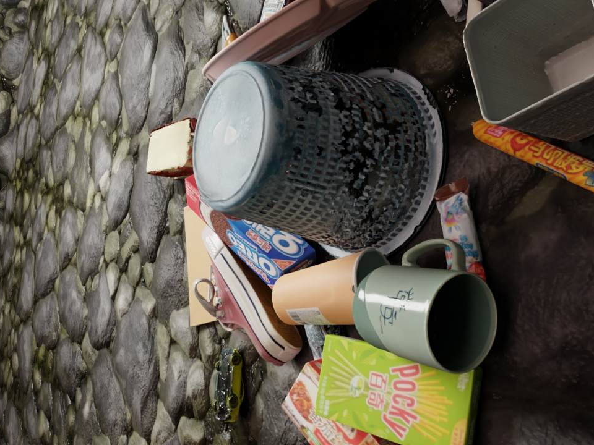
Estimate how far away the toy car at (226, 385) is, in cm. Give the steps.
Opposite edges: (232, 348), (226, 422)
Actual span ≈ 10.9 cm
Apparent span = √((232 − 226)² + (422 − 348)²) = 74 px
Focal length ≈ 570 px
Distance from the camera = focal length × actual span / apparent span = 570 × 10.9 / 74 = 84.0 cm
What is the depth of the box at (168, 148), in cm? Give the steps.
Opposite edges: (181, 120), (181, 178)
Actual span ≈ 10.1 cm
Apparent span = 178 − 120 = 58 px
Distance from the camera = focal length × actual span / apparent span = 570 × 10.1 / 58 = 99.3 cm
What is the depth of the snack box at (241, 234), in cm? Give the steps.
Opposite edges: (192, 175), (292, 272)
Actual span ≈ 18.2 cm
Apparent span = √((292 − 192)² + (272 − 175)²) = 139 px
Distance from the camera = focal length × actual span / apparent span = 570 × 18.2 / 139 = 74.6 cm
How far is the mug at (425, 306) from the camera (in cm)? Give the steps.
Opposite edges: (352, 306), (496, 306)
Actual span ≈ 12.9 cm
Apparent span = 496 − 352 = 144 px
Distance from the camera = focal length × actual span / apparent span = 570 × 12.9 / 144 = 51.1 cm
